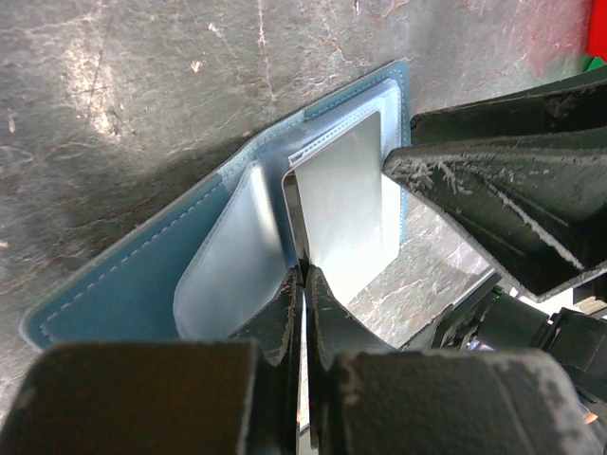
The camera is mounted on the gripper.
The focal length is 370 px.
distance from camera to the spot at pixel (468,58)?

Approx. 0.196 m.

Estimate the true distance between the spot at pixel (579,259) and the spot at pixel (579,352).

Approx. 0.274 m.

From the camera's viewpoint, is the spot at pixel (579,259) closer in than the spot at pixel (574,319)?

Yes.

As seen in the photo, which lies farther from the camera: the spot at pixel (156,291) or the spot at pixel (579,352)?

The spot at pixel (579,352).

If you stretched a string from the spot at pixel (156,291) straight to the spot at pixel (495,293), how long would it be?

Approx. 0.395 m.

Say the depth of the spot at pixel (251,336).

Approx. 0.082 m.

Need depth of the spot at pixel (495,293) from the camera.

Approx. 0.411 m.

